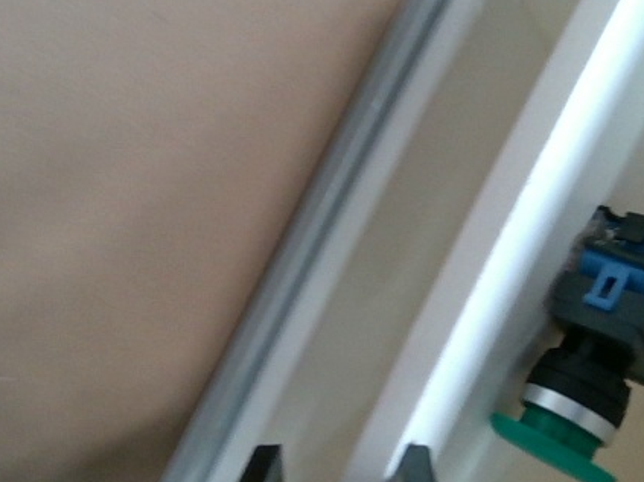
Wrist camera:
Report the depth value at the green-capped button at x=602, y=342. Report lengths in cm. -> roughly 16.2 centimetres
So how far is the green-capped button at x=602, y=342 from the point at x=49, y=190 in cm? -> roughly 15.4 centimetres
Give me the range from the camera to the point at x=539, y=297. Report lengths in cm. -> roughly 16.6 centimetres
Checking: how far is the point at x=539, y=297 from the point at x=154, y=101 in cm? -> roughly 12.0 centimetres
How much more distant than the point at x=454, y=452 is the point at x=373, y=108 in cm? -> roughly 2.6 centimetres
